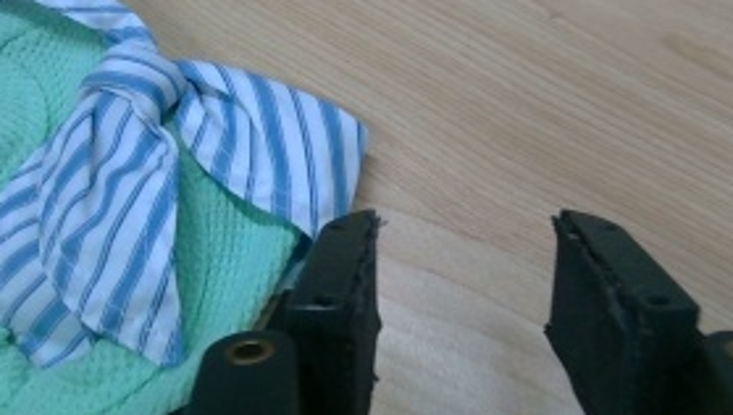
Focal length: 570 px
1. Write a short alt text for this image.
Open black gripper jaws beside green fabric with a striped bow on a wooden surface.
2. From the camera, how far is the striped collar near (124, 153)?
149mm
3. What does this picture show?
A black two-fingered gripper is open above a light wood-grain surface, next to a textured mint-green fabric item with a knotted blue and white striped piece of cloth on it.
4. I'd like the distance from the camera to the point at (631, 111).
163mm
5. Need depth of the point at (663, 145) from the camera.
157mm
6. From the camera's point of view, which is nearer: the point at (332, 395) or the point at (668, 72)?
the point at (332, 395)
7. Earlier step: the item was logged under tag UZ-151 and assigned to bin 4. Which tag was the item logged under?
UZ-151
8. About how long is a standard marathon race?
A standard marathon is about 42.2 kilometres, or 26.2 miles, long.
